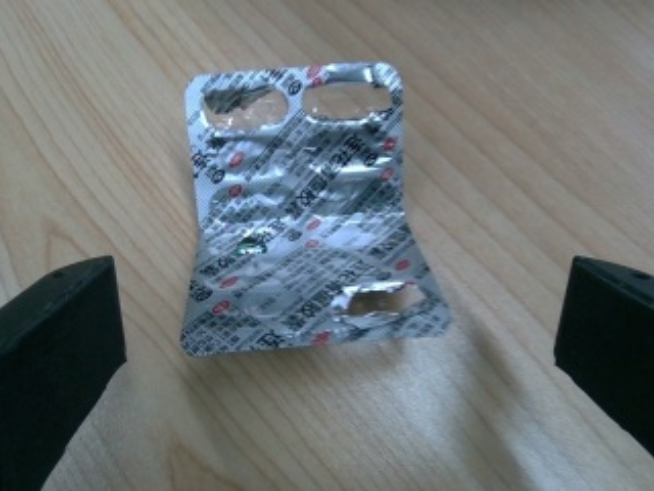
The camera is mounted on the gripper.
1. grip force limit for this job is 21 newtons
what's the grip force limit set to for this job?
21 newtons
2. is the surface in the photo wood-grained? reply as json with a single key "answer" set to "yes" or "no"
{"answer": "yes"}
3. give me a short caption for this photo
partly used blister pack on a table
4. Is it more than 40 millimetres from the camera to the surface at [591, 322]? Yes or no?
Yes
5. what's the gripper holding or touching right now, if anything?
nothing, it's empty
